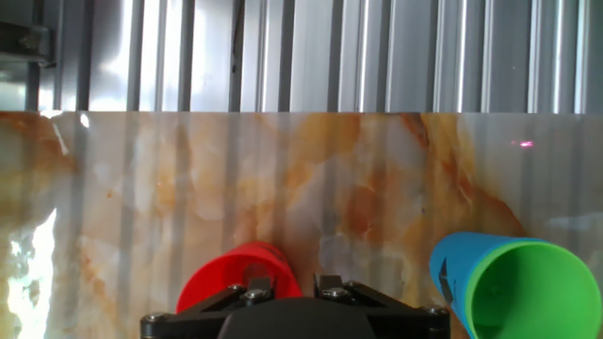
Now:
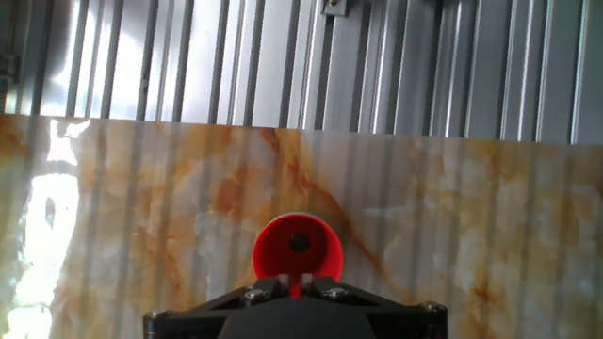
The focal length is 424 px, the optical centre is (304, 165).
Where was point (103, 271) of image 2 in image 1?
hidden
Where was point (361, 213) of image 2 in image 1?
[545, 225]
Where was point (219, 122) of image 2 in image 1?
[342, 109]
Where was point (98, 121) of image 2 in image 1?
[175, 116]
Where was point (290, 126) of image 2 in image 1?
[441, 108]
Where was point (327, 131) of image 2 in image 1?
[492, 112]
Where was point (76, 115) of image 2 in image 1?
[142, 108]
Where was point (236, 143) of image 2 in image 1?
[367, 137]
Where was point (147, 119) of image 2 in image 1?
[243, 109]
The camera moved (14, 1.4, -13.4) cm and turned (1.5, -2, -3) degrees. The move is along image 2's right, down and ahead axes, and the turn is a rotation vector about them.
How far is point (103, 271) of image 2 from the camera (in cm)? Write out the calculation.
In image 1: hidden, so can't triangulate
Depth by eye: about 47.0 cm
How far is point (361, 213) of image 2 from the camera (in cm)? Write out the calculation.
In image 1: (545, 225)
Lens distortion: small
Without the rotation = (545, 225) rotated by (-1.5, 2, 3) degrees = (562, 251)
Parallax in x = 562 - 361 = 201 px
Pixels from centre = 562 - 304 = 258 px
Depth = (focal length * move right - pixels from centre * move ahead) / parallax = (424 * 14 - 258 * (-13.4)) / 201 = (5936 - (-3457.2)) / 201 = 9393.2 / 201 = 46.7 cm
